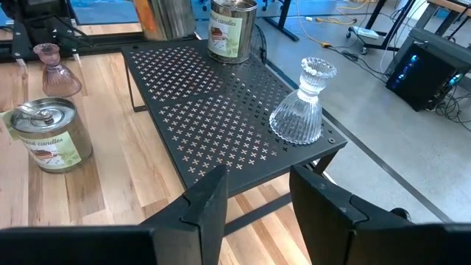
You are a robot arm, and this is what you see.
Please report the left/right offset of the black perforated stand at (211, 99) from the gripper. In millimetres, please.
Left: 50 millimetres.
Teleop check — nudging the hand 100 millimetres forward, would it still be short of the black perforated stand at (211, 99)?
Yes.
